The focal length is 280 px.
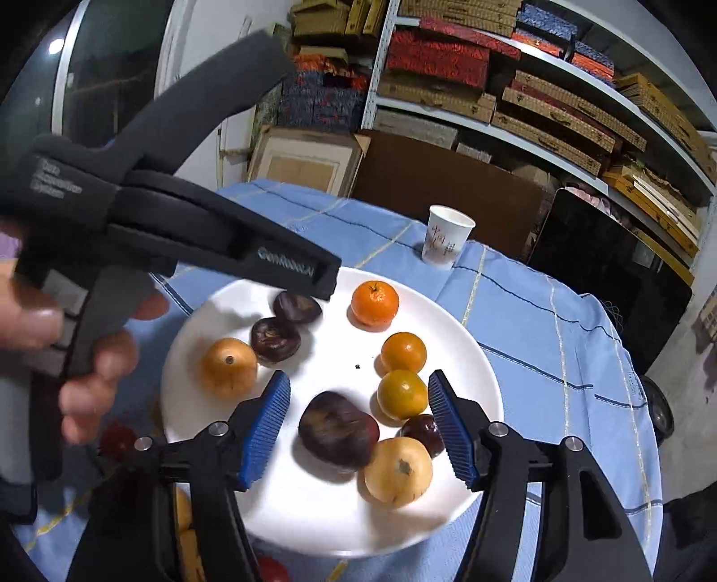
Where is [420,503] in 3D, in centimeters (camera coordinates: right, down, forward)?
(3.6, 12.2, 13.4)

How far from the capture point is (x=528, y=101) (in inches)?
29.00

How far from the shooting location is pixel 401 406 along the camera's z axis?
0.582 feet

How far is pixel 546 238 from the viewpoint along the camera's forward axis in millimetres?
932

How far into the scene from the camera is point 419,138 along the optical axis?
107.8 centimetres

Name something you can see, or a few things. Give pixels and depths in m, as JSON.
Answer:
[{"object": "yellow-orange fruit", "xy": [398, 470], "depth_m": 0.133}, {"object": "white plate", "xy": [457, 331], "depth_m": 0.250}, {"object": "paper cup", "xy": [447, 241], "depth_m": 0.380}, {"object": "large dark purple fruit", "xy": [338, 429], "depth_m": 0.143}]

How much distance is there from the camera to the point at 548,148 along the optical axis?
2.681 feet

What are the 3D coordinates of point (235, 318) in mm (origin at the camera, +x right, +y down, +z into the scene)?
(-109, 11, 221)

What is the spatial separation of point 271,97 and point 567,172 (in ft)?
5.25

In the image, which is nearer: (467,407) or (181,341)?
(467,407)

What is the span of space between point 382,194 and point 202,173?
945 mm

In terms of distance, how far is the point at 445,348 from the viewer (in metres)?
0.25

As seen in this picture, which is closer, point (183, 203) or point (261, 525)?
point (183, 203)

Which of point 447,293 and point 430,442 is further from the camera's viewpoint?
point 447,293

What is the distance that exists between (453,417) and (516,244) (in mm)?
1203

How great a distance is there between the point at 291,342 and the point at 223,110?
0.559 feet

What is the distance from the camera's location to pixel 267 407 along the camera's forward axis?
91 millimetres

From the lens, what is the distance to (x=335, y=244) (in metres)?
0.41
